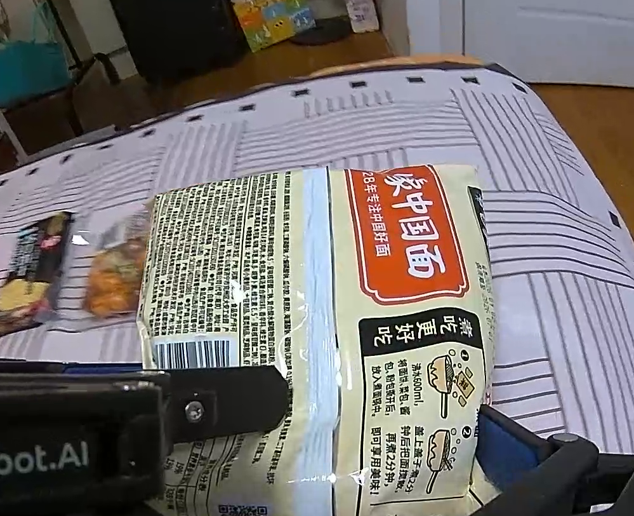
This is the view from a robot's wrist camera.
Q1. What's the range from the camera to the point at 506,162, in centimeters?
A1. about 32.1 centimeters

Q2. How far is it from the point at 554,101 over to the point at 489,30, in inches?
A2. about 10.6 inches

